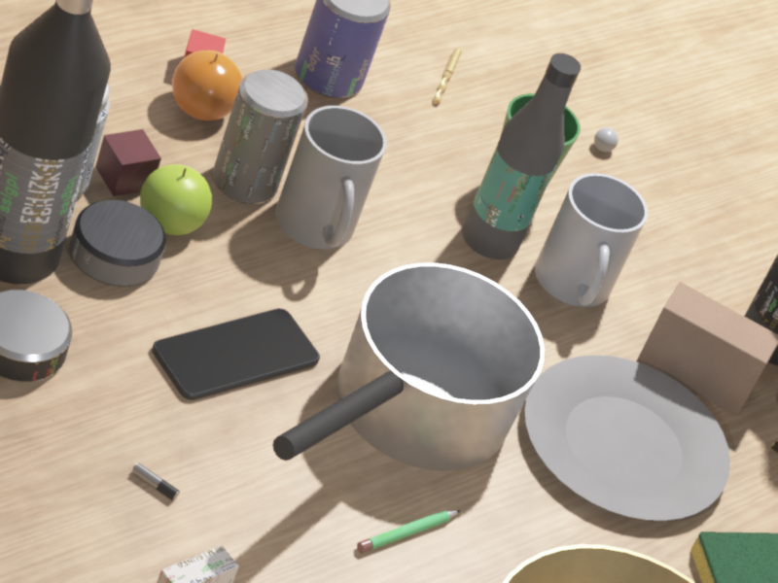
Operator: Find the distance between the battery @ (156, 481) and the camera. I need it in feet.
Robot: 7.1 feet.
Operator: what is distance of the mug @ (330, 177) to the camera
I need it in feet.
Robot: Approximately 7.7 feet.
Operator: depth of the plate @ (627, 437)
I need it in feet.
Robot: I'd say 7.7 feet.
